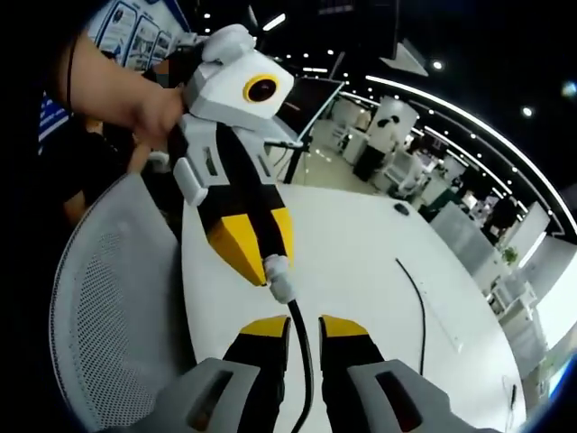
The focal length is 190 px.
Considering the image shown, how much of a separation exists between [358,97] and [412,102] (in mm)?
1710

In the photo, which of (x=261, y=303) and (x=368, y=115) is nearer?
(x=261, y=303)

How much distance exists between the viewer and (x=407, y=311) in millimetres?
387

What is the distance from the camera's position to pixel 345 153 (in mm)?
4041

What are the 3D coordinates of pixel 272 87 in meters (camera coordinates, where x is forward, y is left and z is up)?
(0.116, 0.018, 0.103)

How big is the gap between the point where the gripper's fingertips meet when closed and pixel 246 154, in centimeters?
12.6

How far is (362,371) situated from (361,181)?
3758 mm

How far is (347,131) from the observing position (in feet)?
13.293

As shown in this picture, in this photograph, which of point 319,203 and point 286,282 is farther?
point 319,203

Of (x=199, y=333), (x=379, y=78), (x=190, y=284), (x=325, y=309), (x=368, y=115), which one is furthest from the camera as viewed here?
(x=368, y=115)

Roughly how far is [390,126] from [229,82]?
12.433ft

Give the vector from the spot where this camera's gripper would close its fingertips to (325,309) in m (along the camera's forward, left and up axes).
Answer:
(0.205, -0.048, -0.098)

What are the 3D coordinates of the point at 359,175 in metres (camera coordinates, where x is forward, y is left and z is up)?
(3.570, -1.235, 0.975)

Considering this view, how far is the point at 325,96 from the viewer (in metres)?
0.478

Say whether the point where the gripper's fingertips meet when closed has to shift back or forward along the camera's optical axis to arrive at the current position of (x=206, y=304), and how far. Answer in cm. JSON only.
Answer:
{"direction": "forward", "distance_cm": 13.3}

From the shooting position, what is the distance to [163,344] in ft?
0.596

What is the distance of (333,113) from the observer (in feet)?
15.916

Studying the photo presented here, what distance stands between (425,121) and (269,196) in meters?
6.484

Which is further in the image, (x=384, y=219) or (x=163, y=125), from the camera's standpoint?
(x=384, y=219)

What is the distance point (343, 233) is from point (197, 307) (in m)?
0.425

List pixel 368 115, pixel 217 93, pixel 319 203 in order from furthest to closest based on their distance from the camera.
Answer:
pixel 368 115 → pixel 319 203 → pixel 217 93

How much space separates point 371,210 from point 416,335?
526 millimetres

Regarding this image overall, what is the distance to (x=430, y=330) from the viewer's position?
13.96 inches

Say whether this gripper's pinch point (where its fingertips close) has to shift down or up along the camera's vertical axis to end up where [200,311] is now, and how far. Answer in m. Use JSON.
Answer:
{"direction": "down", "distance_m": 0.073}

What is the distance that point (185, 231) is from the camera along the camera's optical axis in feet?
1.136

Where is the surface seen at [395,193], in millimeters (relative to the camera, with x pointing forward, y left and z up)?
(2783, -1594, 503)

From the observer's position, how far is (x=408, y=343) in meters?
0.313
